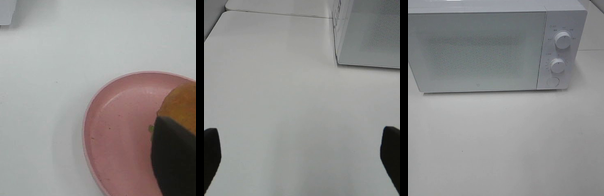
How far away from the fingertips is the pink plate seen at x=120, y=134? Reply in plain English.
About 11.2 in straight-line.
